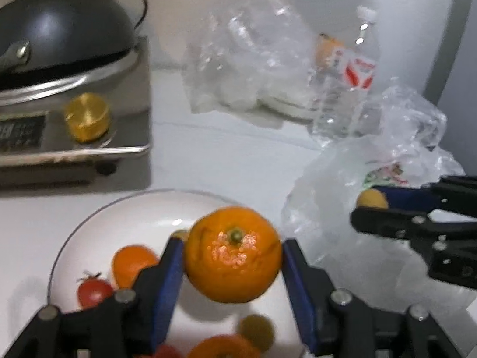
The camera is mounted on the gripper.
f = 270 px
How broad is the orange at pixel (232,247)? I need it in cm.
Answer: 4.2
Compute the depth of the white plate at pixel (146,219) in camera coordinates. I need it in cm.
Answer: 21.0
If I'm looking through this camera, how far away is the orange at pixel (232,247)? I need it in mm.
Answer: 104
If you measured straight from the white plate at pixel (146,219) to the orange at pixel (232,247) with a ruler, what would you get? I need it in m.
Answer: 0.127
